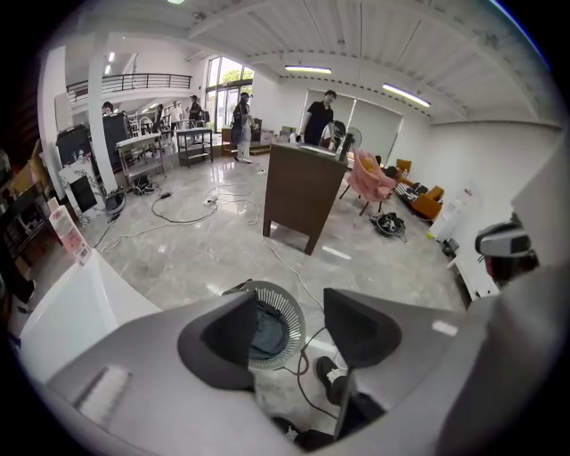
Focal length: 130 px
I need to know if the point at <245, 166> is closer than 700 centimeters to the camera.
Answer: Yes
The point at <264, 247> is how far from the camera? Report lengths in centimetres.
Answer: 109 centimeters
Please estimate how far the point at <357, 219> lies from the point at <280, 150>. Report lengths in centimetres.
Answer: 145 centimeters
Answer this for the image: the point at <216, 179> closer to the camera than the point at <255, 137>?
Answer: Yes
